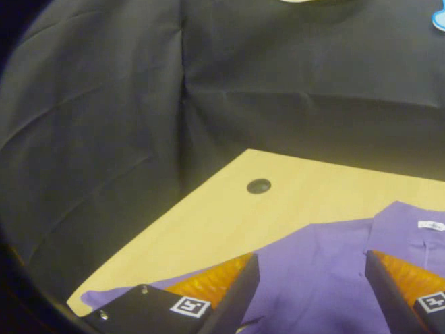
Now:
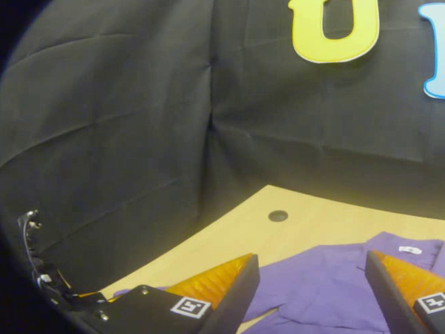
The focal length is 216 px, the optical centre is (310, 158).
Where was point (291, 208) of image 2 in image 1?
[275, 175]
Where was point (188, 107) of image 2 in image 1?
[158, 74]
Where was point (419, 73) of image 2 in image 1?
[425, 7]
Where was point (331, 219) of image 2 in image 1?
[326, 187]
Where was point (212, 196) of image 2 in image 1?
[192, 171]
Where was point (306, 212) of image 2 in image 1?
[293, 179]
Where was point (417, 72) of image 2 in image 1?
[422, 6]
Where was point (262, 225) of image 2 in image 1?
[242, 198]
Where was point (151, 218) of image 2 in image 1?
[129, 202]
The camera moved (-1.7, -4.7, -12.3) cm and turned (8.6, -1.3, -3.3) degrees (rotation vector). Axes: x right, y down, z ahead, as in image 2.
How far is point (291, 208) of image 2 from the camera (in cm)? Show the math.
Match in image 1: (275, 175)
Lens distortion: too large to triangulate
Estimated depth ≈ 59.8 cm
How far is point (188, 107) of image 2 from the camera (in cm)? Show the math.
Match in image 1: (158, 74)
Lens distortion: too large to triangulate
Estimated depth ≈ 76.9 cm
